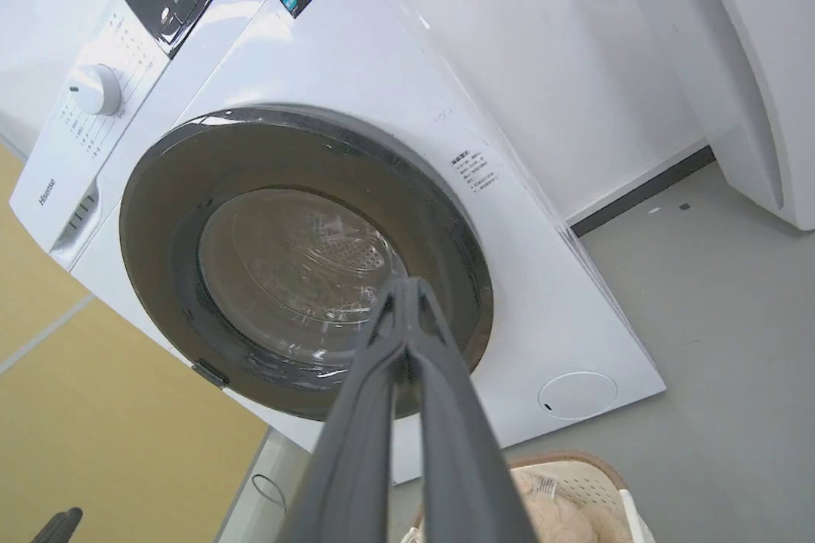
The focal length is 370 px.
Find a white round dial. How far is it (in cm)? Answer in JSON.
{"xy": [95, 85], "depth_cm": 39.4}
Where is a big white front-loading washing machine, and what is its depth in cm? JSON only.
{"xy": [269, 168], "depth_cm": 39.5}
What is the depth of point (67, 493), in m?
0.817
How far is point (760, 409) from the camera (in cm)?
46.2
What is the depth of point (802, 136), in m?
0.471
